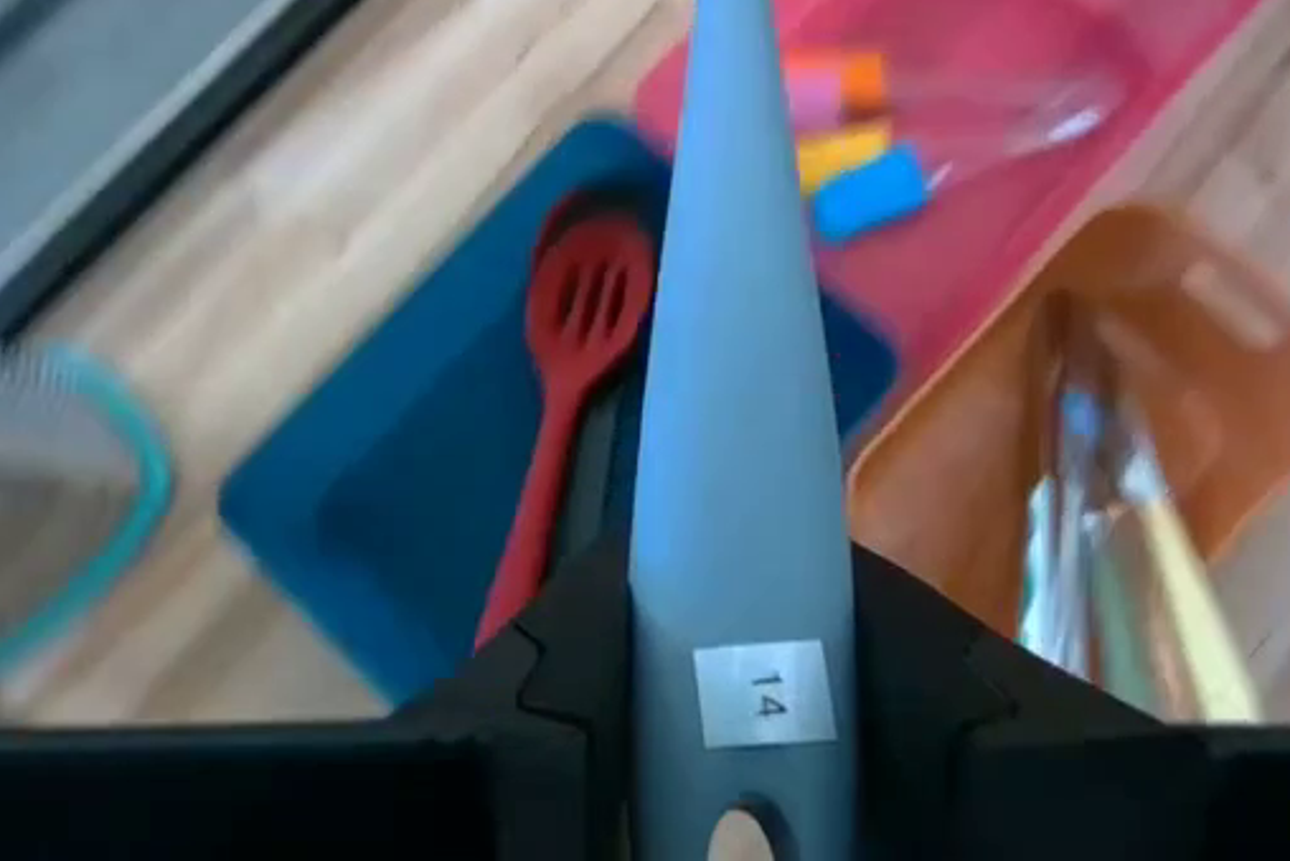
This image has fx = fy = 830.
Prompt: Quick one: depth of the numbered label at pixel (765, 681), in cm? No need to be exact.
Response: 7 cm

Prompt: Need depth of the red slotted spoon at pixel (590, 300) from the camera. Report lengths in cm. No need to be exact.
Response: 39 cm

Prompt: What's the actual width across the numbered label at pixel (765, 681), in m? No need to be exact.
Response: 0.01 m

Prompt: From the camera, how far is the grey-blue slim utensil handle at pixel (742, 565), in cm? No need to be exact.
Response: 8 cm

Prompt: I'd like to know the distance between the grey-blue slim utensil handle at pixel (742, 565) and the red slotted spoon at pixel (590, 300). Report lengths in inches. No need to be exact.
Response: 13 in

